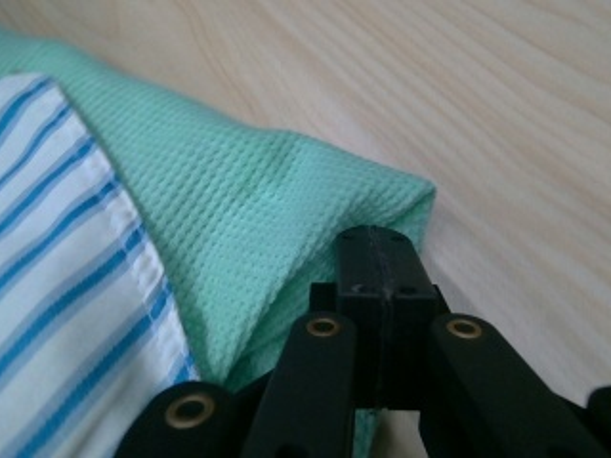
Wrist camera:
Of point column 262, row 60 and point column 518, row 346, the camera is closer to point column 518, row 346.
Along the camera's viewing axis, point column 432, row 407 is 6.8 centimeters out.
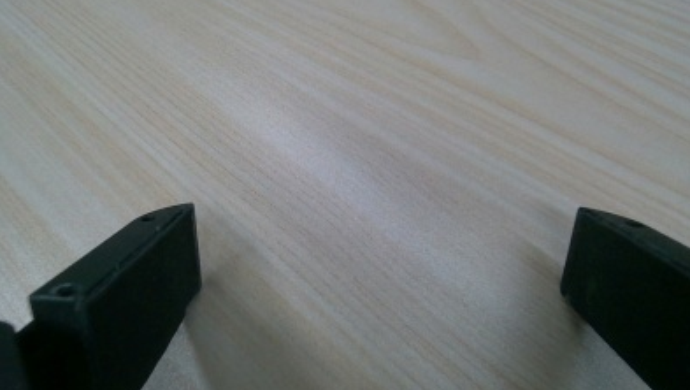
Of point column 13, row 318 and point column 346, row 11, the camera is closer to point column 13, row 318.
Along the camera's viewing axis, point column 425, row 93 is 12.6 centimeters out.
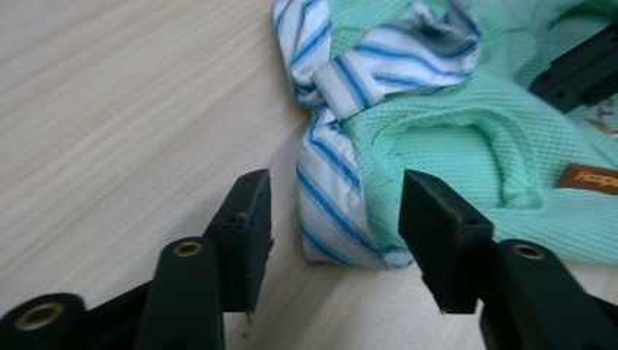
Of point column 481, row 158 and point column 437, row 324, the camera is closer to point column 437, row 324.
Along the camera's viewing axis, point column 605, row 171 is 13.4 centimeters out.
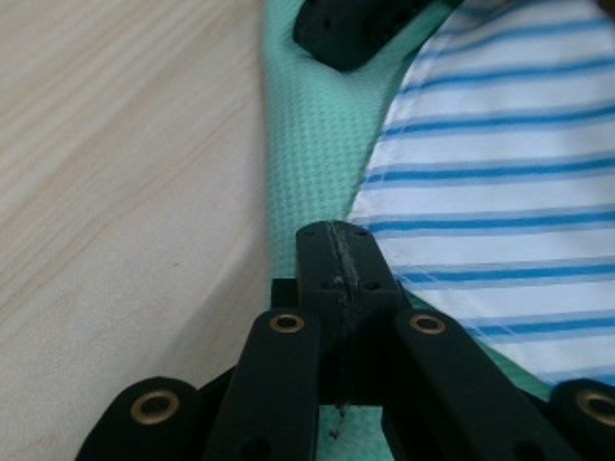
Of point column 93, row 404 and point column 312, row 362, the camera is closer to point column 312, row 362.
Along the camera's viewing axis, point column 66, row 27 is 14.8 centimeters out.
